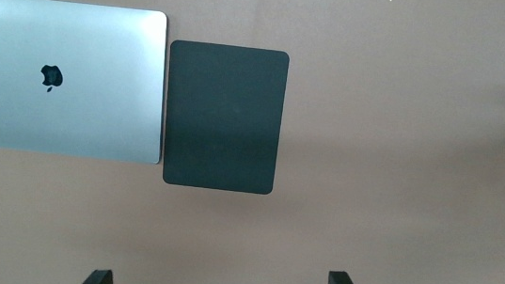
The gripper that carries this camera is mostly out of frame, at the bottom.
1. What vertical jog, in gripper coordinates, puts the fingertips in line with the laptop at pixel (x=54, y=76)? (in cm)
12.2 centimeters up
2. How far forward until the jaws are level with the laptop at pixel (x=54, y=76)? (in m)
Approx. 0.342 meters
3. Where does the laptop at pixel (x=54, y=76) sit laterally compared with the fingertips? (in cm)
25.1 centimeters left
